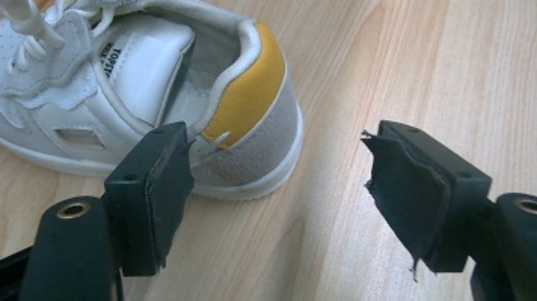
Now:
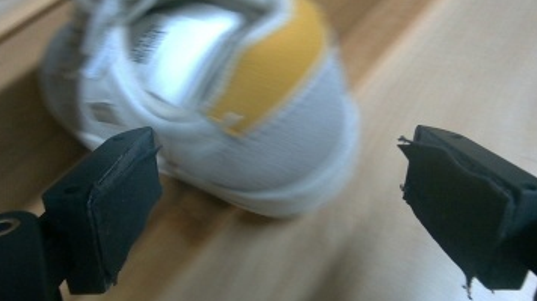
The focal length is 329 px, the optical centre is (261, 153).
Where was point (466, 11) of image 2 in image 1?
out of view
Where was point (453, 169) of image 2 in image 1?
on the gripper
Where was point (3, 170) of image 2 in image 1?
out of view
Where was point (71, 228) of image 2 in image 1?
on the gripper
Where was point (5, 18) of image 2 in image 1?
out of view
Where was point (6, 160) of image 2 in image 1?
out of view
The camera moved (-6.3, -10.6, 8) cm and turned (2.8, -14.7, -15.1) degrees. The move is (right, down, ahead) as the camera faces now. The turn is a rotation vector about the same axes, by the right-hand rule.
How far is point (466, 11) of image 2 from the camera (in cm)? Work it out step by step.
Match in image 1: out of view, so can't triangulate
Depth ≈ 18.0 cm
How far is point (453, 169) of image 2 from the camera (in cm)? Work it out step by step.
Match in image 1: it moves with the camera, so can't triangulate
Depth ≈ 8.1 cm
